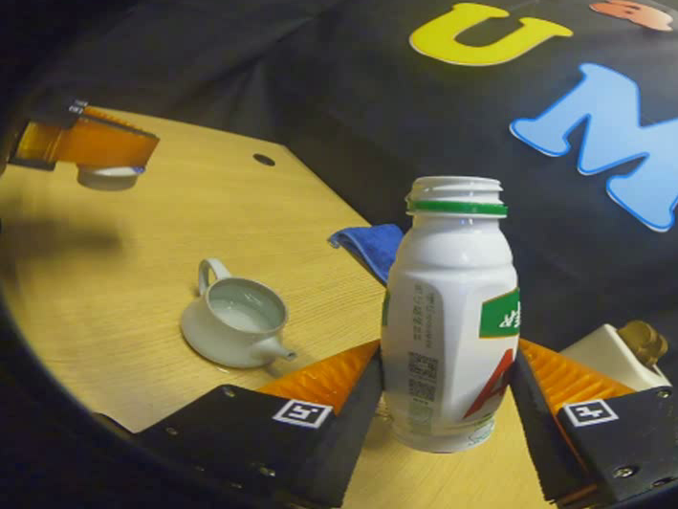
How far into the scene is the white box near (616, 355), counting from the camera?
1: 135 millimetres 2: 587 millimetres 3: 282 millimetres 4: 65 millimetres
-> 3
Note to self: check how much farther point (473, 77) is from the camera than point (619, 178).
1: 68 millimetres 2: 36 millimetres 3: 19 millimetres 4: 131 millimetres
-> 4
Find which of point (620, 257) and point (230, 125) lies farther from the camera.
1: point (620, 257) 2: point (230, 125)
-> 2
